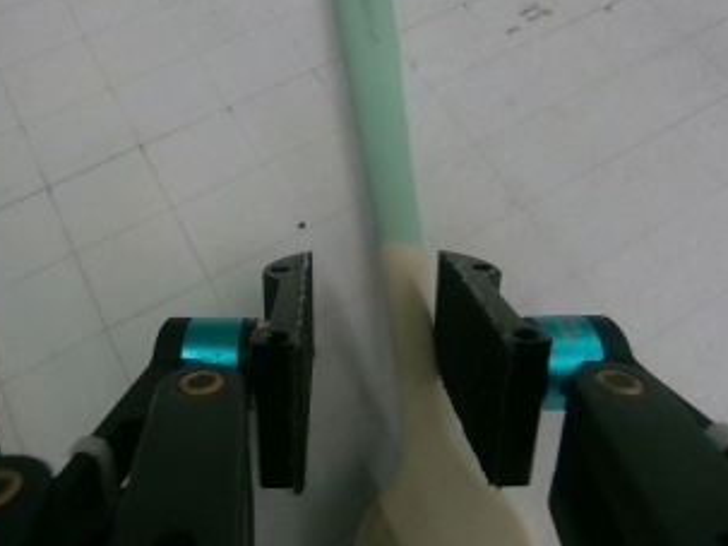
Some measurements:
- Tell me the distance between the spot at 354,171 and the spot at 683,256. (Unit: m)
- 0.078 meters
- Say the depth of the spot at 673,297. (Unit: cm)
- 12.1 centimeters
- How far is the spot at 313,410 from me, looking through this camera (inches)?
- 4.1 inches
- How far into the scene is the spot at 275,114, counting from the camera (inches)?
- 5.1 inches
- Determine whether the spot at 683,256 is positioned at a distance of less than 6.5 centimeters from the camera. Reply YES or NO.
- NO
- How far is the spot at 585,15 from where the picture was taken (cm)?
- 15.0 centimeters
